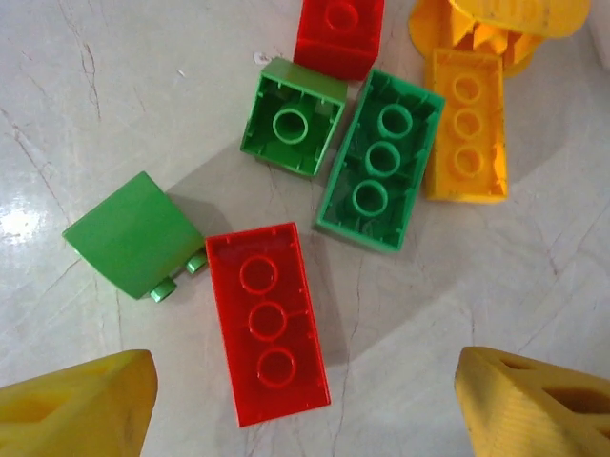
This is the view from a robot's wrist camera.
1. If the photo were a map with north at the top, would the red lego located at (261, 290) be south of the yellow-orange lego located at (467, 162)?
Yes.
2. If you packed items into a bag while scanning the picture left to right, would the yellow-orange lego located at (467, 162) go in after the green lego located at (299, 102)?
Yes.
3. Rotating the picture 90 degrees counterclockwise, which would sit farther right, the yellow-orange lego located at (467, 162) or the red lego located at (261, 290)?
The red lego.
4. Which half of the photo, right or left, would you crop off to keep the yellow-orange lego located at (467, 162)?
Left.
